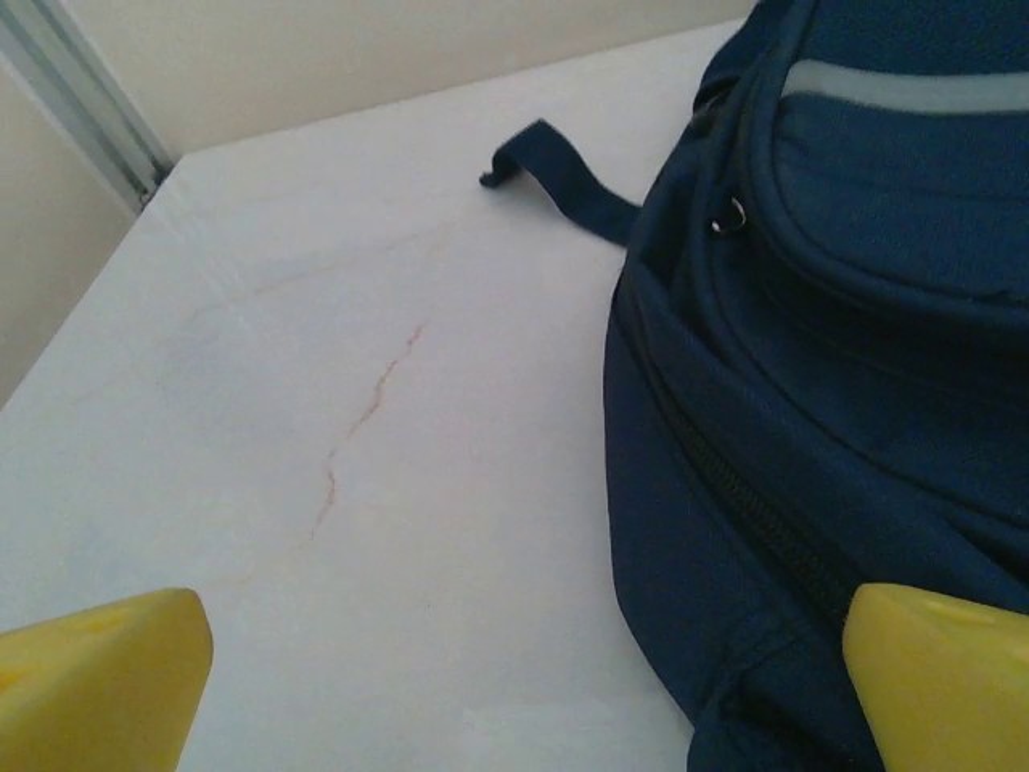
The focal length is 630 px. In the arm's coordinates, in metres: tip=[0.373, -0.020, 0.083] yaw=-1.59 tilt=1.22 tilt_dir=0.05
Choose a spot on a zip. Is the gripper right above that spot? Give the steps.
Zip: at (733, 494)
Where the gripper would land: (593, 746)
Gap right in the picture ≈ 0.040 m
Gap up in the picture ≈ 0.041 m
Picture right, in the arm's axes = (cos(yaw), sin(yaw)) = (cos(-1.59), sin(-1.59)) = (-0.019, -1.000)
Picture up, in the arm's axes = (-sin(yaw), cos(yaw)) = (1.000, -0.019)
Move = gap right × picture right + gap up × picture up = 0.040 × (-0.019, -1.000) + 0.041 × (1.000, -0.019) = (0.040, -0.041) m
Target = tip + move = (0.373, -0.020) + (0.040, -0.041) = (0.413, -0.061) m
Length of the move = √(0.040² + (-0.041)²) = 0.057 m
Lined up (within 0.02 m)? 0.057 ≥ 0.02, so no
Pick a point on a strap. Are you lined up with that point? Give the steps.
Strap: at (537, 151)
Where the gripper would land: (593, 746)
Gap right in the picture ≈ -0.001 m
Gap up in the picture ≈ 0.236 m
Picture right, in the arm's axes = (cos(yaw), sin(yaw)) = (cos(-1.59), sin(-1.59)) = (-0.019, -1.000)
Picture up, in the arm's axes = (-sin(yaw), cos(yaw)) = (1.000, -0.019)
Move = gap right × picture right + gap up × picture up = -0.001 × (-0.019, -1.000) + 0.236 × (1.000, -0.019) = (0.236, -0.003) m
Target = tip + move = (0.373, -0.020) + (0.236, -0.003) = (0.609, -0.023) m
Length of the move = √(0.236² + (-0.003)²) = 0.236 m
Lined up (within 0.02 m)? 0.236 ≥ 0.02, so no
